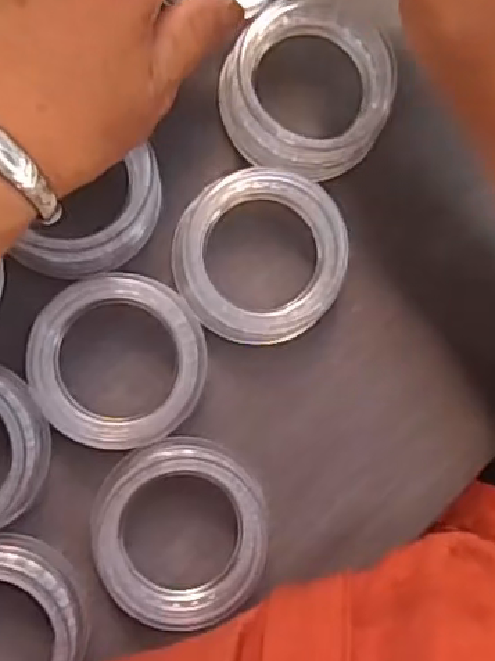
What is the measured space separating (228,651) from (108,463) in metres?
0.102

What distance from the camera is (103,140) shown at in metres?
0.252

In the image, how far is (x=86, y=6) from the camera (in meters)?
0.240

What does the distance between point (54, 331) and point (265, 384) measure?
0.286 ft

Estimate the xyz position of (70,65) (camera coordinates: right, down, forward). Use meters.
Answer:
(-0.053, -0.079, 0.238)

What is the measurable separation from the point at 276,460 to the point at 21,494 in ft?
0.330

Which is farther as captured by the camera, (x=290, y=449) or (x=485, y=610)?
(x=290, y=449)

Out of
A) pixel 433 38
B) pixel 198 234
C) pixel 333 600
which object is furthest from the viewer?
pixel 198 234

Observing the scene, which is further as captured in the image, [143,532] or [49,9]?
[143,532]

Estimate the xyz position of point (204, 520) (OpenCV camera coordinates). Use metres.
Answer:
(-0.017, 0.075, 0.319)

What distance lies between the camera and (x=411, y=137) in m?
0.326

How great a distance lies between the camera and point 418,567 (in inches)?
10.39

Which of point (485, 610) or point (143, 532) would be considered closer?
point (485, 610)

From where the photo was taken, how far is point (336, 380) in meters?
0.328

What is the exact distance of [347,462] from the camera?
1.079 feet

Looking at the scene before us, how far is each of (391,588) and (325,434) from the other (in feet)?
0.272

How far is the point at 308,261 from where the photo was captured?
32.3 centimetres

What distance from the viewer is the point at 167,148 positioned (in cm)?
32.1

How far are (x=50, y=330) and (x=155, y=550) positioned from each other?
0.097 meters

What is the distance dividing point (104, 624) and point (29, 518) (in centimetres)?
5.0

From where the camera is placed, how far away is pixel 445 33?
232 millimetres

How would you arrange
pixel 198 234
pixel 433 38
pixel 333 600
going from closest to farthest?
pixel 433 38 → pixel 333 600 → pixel 198 234

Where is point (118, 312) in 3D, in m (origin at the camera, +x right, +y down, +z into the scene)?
(-0.051, -0.007, 0.320)
